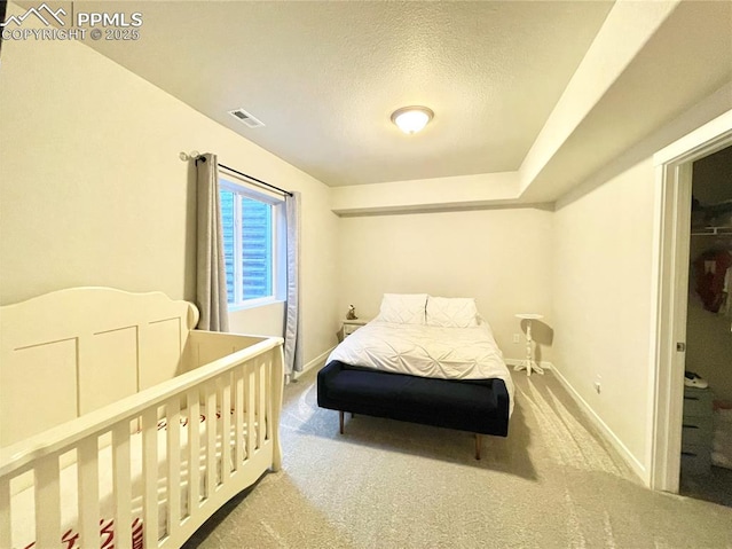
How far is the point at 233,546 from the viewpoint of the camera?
4.37ft

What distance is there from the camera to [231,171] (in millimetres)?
2405

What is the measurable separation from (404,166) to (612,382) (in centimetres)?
272

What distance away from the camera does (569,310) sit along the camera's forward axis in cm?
305

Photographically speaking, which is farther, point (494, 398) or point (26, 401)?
point (494, 398)

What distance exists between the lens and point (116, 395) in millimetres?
1570

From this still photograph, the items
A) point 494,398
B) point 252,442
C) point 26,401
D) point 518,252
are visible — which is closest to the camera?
point 26,401

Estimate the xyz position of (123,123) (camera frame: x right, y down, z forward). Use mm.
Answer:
(-1400, -871, 1655)

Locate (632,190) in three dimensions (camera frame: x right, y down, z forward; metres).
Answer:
(1.81, -0.57, 1.96)

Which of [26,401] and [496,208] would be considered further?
[496,208]

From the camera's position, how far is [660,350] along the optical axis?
163 cm

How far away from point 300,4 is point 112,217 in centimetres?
148

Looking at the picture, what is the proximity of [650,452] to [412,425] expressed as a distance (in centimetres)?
146

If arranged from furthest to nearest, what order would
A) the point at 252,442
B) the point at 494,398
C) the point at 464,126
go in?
the point at 464,126 > the point at 494,398 > the point at 252,442

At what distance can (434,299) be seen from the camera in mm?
3669

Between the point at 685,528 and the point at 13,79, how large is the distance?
3743 millimetres

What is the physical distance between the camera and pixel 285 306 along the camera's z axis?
328 centimetres

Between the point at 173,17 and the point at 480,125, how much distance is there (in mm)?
2065

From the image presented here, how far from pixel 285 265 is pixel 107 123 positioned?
1.92 m

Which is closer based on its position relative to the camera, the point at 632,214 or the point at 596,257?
the point at 632,214

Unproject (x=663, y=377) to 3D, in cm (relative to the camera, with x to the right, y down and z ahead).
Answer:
(168, 58, 163)

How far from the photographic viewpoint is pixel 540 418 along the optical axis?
244 centimetres

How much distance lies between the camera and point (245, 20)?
133cm
